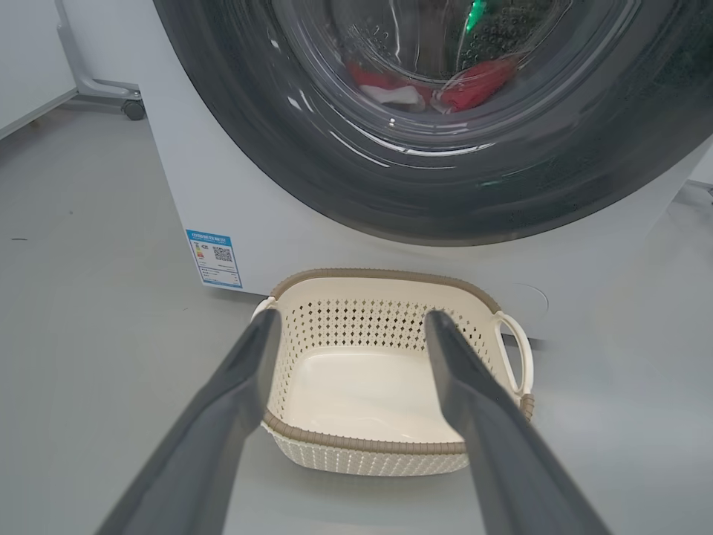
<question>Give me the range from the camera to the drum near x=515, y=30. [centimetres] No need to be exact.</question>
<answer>34 cm</answer>
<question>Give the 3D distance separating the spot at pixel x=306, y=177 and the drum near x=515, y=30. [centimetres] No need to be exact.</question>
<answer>24 cm</answer>
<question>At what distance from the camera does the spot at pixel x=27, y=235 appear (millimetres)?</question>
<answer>671 mm</answer>
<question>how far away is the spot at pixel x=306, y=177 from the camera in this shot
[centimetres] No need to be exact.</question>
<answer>38 cm</answer>
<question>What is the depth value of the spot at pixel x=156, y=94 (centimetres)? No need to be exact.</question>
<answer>39 cm</answer>
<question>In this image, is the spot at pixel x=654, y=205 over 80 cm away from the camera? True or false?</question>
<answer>false</answer>
